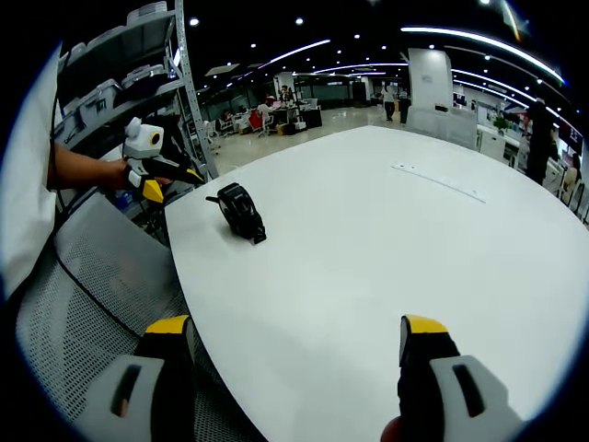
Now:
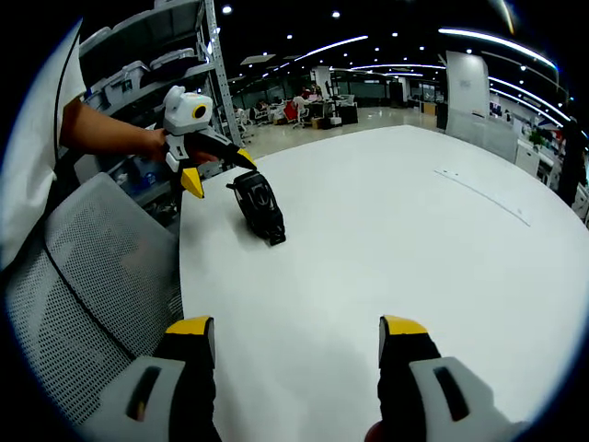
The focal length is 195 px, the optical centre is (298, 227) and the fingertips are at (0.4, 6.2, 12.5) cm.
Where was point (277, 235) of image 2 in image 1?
[259, 235]
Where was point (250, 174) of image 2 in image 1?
[231, 186]
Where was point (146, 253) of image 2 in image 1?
[146, 262]
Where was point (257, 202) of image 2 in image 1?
[240, 209]
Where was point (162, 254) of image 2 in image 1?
[158, 263]
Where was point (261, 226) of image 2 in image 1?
[246, 229]
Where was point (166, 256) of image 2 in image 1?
[162, 264]
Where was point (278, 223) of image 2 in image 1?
[258, 225]
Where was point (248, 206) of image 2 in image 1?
[233, 213]
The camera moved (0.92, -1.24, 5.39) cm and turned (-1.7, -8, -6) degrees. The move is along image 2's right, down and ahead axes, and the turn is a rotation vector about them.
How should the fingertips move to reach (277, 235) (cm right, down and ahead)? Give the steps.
In image 1: (259, 235)
Lens distortion: small
With the camera's turn undone = (259, 235) rotated by (1.7, 8, 6) degrees = (286, 226)
Disparity in x = 286 − 277 = 9 px, too small to triangulate
Depth ≈ 26.8 cm
Right of the camera = (x − centre x) × depth ÷ focal length = (277 − 298) × 26.8 ÷ 195 = -2.9 cm
Down from the camera = (y − centre y) × depth ÷ focal length = (235 − 227) × 26.8 ÷ 195 = 1.1 cm
From the fingertips = (right, down, depth) − fingertips = (-2.9, 1.1, 26.8) − (0.4, 6.2, 12.5) = (-3.3, -5.1, 14.3) cm
Between the fingers? no
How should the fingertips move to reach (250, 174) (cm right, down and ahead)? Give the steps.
In image 1: (231, 186)
Lens distortion: too large to triangulate
Depth ≈ 26.7 cm
Right of the camera ≈ -6.8 cm
Down from the camera ≈ -7.7 cm
From the fingertips = (right, down, depth) − fingertips = (-6.8, -7.7, 26.7) − (0.4, 6.2, 12.5) = (-7.2, -13.9, 14.2) cm
Between the fingers? no
